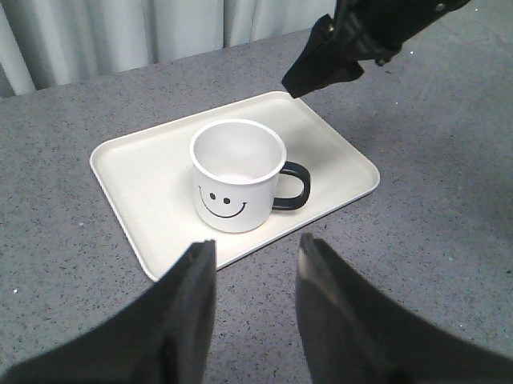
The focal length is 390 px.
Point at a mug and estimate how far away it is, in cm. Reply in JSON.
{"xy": [237, 154], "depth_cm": 44.0}
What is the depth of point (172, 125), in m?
0.518
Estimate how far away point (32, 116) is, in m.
0.518
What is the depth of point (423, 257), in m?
0.425
